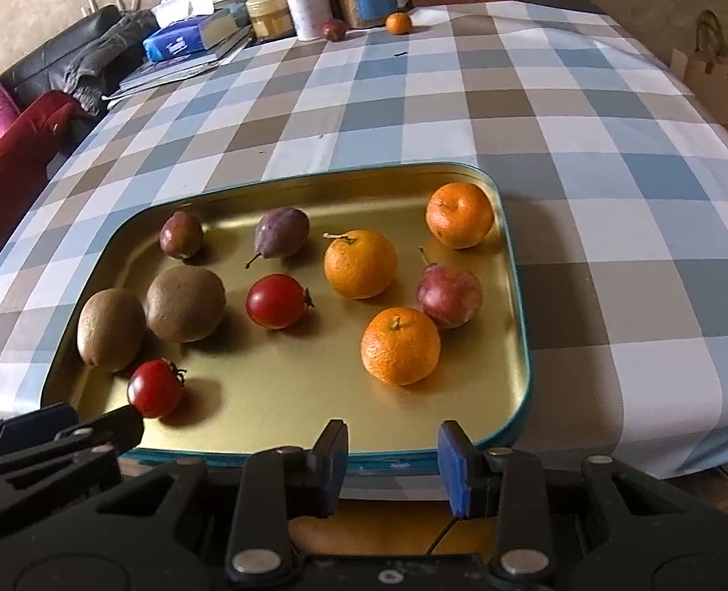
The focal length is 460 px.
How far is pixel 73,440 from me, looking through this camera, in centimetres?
It's 13 centimetres away.
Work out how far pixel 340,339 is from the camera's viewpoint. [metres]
The camera is 0.27 metres from pixel 340,339.
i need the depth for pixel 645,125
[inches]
It's about 14 inches away.
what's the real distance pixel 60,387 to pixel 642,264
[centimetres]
That's roughly 41 centimetres.
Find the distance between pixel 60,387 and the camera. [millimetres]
The camera is 270 millimetres from pixel 60,387.
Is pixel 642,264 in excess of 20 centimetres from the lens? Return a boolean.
True
